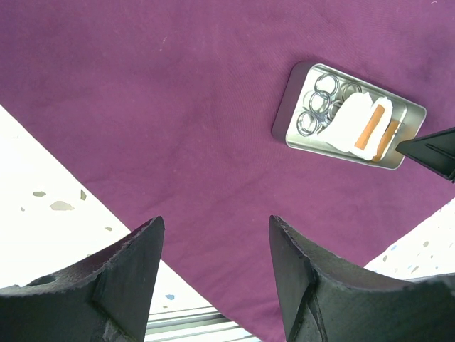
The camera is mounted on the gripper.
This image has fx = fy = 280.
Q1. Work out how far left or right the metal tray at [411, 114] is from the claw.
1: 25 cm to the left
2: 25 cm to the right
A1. 2

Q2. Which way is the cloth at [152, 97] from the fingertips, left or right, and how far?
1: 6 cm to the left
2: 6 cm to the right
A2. 1

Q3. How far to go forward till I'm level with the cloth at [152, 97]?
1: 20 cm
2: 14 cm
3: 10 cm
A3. 2

